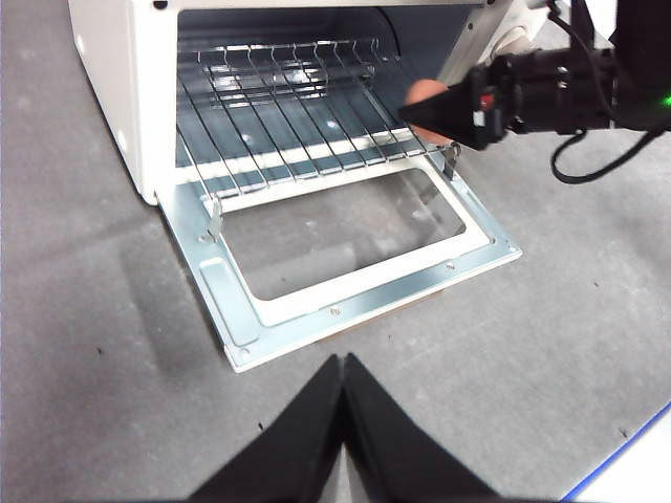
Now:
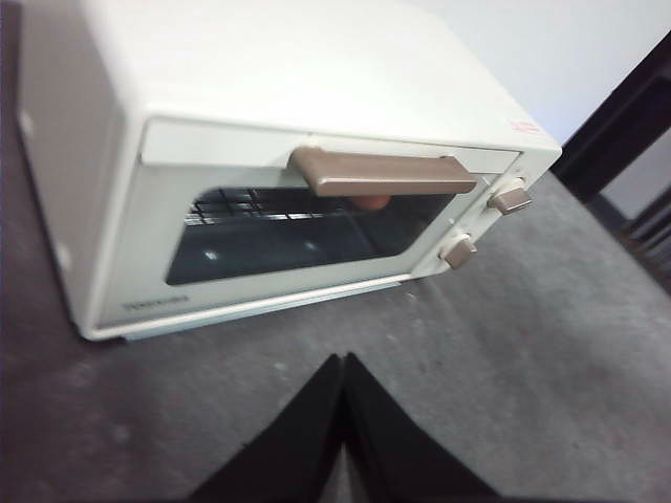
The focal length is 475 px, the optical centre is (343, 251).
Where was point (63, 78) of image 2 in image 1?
out of view
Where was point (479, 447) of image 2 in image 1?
[497, 291]
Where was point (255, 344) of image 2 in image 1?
[289, 212]
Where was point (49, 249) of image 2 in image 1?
[115, 145]
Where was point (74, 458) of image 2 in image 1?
[153, 290]
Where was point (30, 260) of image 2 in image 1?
[102, 154]
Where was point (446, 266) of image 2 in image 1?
hidden
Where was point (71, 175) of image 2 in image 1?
[113, 67]
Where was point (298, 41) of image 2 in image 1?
out of view
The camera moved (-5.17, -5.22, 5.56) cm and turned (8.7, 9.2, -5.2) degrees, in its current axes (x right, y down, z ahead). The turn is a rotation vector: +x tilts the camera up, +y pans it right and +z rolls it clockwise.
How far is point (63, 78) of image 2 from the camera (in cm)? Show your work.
In image 1: out of view, so can't triangulate
Depth by eye ~ 25.7 cm
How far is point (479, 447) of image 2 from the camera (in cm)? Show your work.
In image 1: (497, 291)
Lens distortion: small
Corrected for the turn = (497, 291) rotated by (-8.7, -9.2, 5.2) degrees = (412, 373)
Disparity in y = 373 - 447 = -74 px
Pixels from centre = 373 - 251 = 122 px
Depth = (focal length * move down - pixels from centre * move ahead) / disparity = (475 * (-5.22) - 122 * 5.56) / (-74) = (-2479.5 - 678.32) / (-74) = -3157.82 / (-74) = 42.7 cm
